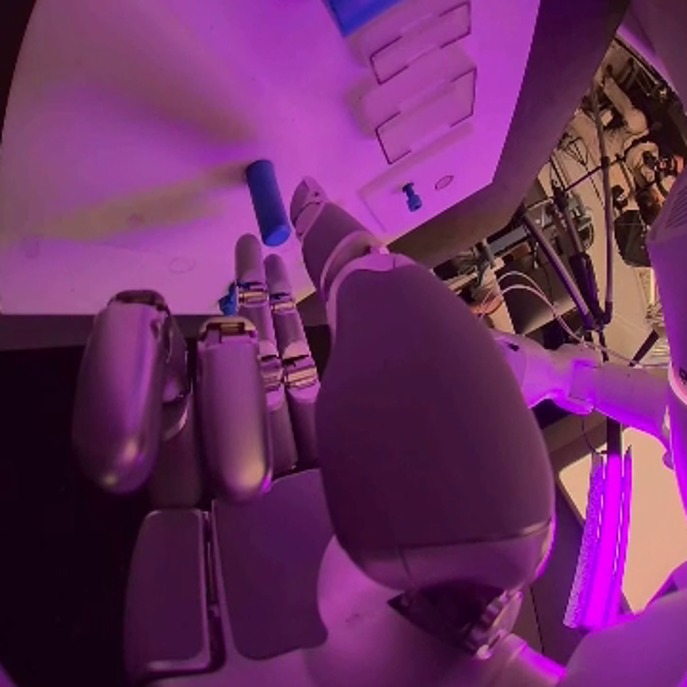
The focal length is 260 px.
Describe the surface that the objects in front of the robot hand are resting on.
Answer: The objects are on a smooth, pale surface tinted purple by the lighting.
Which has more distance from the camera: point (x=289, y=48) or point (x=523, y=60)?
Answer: Point (x=523, y=60)
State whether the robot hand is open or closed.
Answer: Partly open
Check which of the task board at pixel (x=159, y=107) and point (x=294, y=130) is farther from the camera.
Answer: Point (x=294, y=130)
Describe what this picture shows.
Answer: A robotic hand reaches toward a blue cylinder on a pale surface under purple light, with other blue objects nearby and cluttered equipment in the background.
